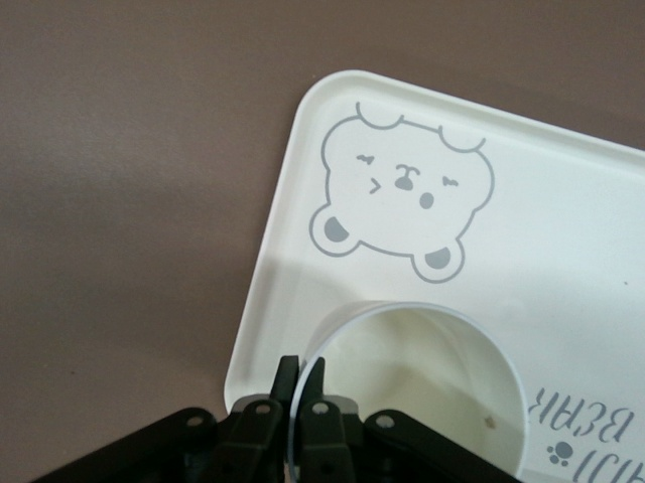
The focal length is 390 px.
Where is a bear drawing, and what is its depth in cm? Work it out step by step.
Location: (403, 195)
Endpoints: (324, 172), (474, 216)
Size in pixels = sqrt((474 - 324)^2 + (216 - 172)^2) = 156 px
True size: about 9.2 cm
Depth = focal length * true size / size in pixels = 390 * 9.2 / 156 = 23.0 cm
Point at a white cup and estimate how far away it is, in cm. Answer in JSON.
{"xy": [422, 388], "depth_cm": 19.7}
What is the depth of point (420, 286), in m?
0.233
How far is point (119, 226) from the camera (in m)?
0.231
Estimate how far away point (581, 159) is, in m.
0.230
